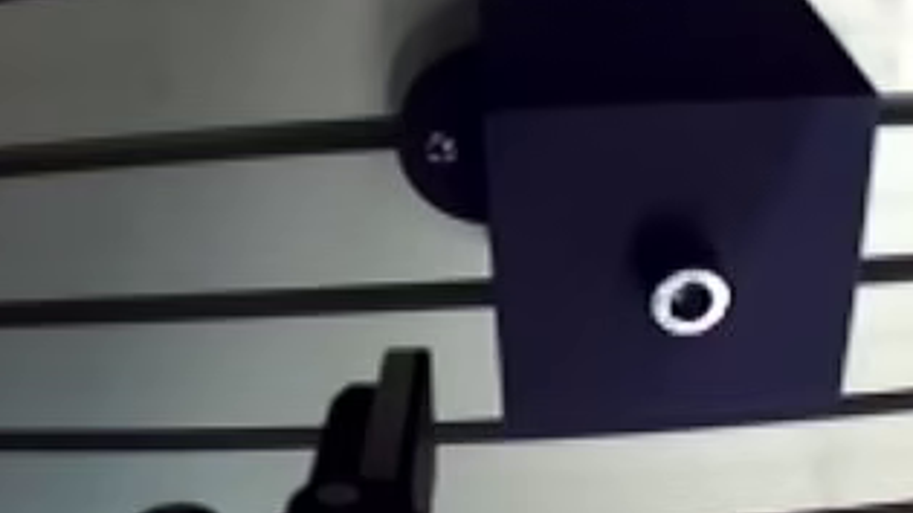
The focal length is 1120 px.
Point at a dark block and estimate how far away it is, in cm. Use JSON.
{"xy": [682, 97], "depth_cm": 20.2}
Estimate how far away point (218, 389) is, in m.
0.321
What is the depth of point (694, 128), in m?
0.201
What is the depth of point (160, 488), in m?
0.343
